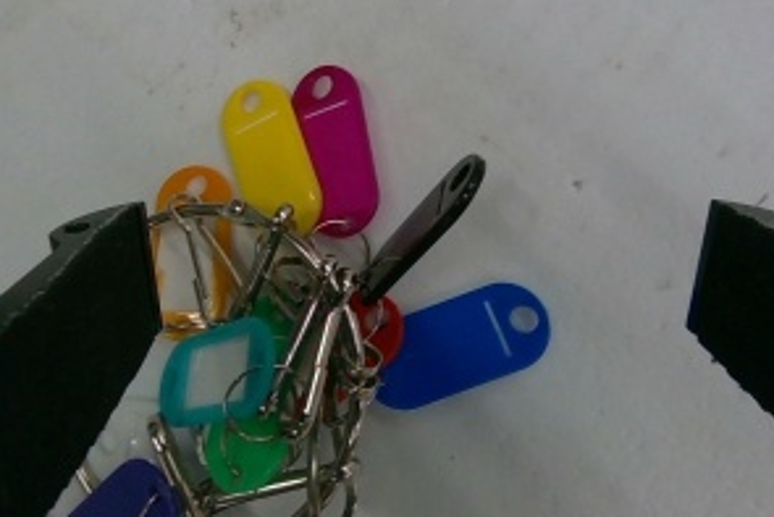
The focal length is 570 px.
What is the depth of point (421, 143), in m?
0.157
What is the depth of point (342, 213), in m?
0.151
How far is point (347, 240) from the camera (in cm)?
15.4
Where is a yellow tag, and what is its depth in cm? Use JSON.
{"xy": [274, 174], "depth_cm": 15.6}
